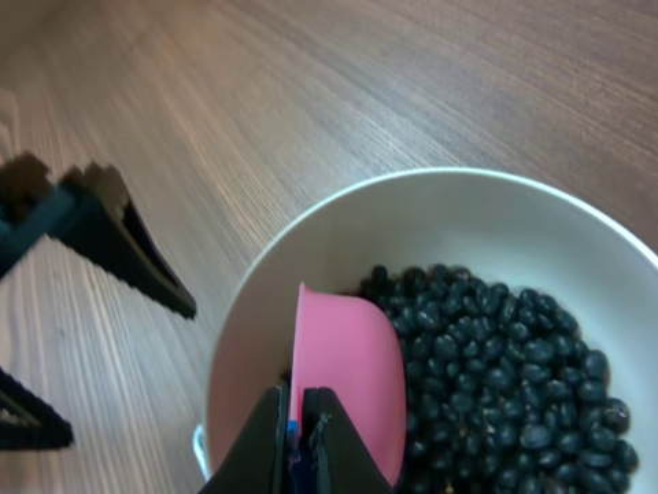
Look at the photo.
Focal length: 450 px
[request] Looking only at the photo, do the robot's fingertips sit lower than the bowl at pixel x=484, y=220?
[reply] yes
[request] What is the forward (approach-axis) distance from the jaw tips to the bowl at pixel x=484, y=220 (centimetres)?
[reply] 9.7 centimetres
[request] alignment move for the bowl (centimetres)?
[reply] 7.4 centimetres to the right, then 0.6 centimetres up
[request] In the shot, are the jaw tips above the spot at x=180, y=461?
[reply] yes
